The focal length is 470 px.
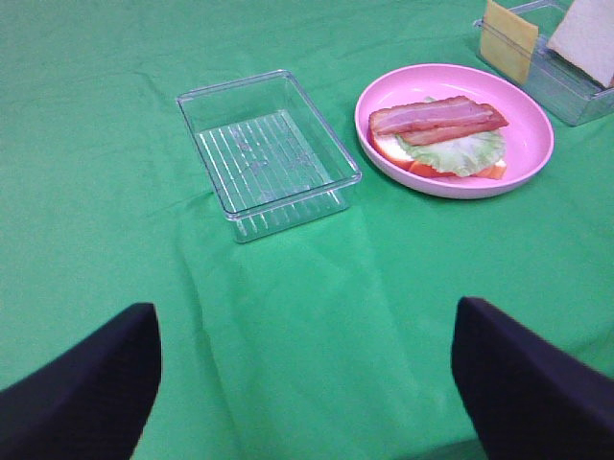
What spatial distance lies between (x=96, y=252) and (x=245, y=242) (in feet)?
0.444

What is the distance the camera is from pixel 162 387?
1.170 feet

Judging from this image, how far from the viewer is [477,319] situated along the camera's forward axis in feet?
0.348

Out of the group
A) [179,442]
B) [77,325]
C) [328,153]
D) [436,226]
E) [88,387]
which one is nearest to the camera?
[88,387]

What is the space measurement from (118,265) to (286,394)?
0.628ft

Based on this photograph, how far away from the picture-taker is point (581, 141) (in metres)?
0.543

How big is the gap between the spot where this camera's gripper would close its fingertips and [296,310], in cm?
28.4

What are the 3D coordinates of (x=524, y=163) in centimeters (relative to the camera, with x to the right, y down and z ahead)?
(23.1, -4.8, 50.4)

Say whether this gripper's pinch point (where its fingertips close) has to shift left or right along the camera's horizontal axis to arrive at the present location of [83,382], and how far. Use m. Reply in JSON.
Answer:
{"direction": "left", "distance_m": 0.038}

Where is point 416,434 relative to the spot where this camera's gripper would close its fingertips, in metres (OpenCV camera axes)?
(0.079, 0.128, 0.216)

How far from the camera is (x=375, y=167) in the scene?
513 millimetres

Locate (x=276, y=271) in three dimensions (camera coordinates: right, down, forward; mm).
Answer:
(-26, 56, 424)

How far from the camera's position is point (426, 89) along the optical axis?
0.585 metres

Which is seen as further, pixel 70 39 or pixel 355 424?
pixel 70 39

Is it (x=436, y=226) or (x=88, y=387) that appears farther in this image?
(x=436, y=226)

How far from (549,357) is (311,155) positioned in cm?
44.6

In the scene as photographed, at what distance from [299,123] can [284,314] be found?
24.3cm

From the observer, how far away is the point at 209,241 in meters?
0.446

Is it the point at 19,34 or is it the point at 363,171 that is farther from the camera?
the point at 19,34

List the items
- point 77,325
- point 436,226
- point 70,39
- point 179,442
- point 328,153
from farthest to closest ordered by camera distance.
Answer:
1. point 70,39
2. point 328,153
3. point 436,226
4. point 77,325
5. point 179,442

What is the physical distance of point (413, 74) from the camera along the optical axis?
581 millimetres

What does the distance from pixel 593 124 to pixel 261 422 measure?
0.501 metres

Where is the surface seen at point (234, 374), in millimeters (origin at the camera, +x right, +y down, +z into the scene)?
(-54, 126, 364)

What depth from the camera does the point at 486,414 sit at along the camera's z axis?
104mm

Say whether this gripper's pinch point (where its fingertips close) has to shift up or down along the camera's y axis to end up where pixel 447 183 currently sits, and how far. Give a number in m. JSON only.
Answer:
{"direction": "up", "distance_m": 0.058}

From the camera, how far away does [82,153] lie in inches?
20.59

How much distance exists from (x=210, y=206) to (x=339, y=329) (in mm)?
181
